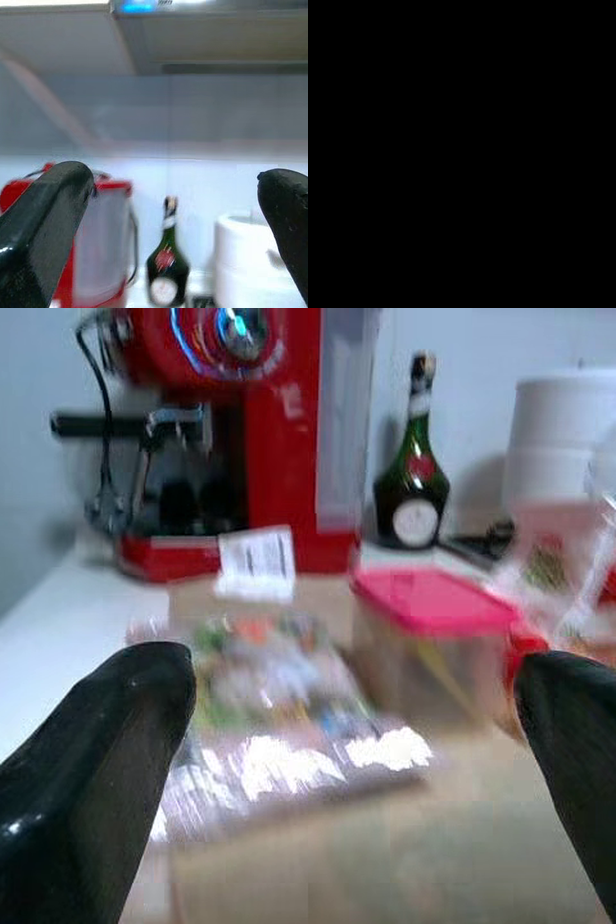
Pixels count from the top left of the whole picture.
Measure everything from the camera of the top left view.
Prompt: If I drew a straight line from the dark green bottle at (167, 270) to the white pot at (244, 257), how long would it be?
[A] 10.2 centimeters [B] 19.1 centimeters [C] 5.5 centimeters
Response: B

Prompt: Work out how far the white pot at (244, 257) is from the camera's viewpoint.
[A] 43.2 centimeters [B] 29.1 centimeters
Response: A

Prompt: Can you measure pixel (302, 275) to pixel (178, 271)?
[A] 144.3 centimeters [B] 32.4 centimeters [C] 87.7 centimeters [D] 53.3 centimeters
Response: D

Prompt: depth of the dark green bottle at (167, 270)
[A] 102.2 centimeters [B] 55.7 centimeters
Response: B

